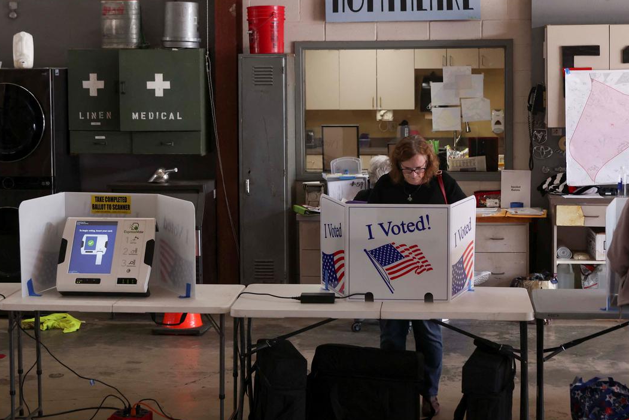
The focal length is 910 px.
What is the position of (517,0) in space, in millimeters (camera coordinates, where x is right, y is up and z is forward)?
(1528, 1578, 6704)

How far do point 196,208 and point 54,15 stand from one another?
2.07m

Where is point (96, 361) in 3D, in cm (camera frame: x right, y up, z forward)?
(-132, -92, 568)

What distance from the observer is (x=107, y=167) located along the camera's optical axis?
726cm

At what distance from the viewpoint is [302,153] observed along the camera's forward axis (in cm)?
705

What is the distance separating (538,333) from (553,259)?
8.30 feet

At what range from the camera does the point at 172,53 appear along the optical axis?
21.6ft

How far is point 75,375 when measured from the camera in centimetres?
541

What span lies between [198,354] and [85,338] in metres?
0.92

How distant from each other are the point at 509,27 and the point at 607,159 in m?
1.24

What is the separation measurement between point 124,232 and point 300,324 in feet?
7.57

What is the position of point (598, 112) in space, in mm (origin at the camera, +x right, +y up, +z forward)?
(2037, 697, 6374)

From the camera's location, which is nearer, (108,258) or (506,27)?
(108,258)

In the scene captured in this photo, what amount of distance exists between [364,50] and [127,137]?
1.89 metres

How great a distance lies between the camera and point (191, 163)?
7131 millimetres

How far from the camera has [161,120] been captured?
667cm

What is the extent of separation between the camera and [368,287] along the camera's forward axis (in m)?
4.15

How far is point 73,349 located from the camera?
597cm

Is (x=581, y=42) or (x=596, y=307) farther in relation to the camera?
(x=581, y=42)

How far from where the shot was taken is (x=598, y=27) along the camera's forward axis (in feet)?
20.7

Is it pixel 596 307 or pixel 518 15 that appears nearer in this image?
pixel 596 307
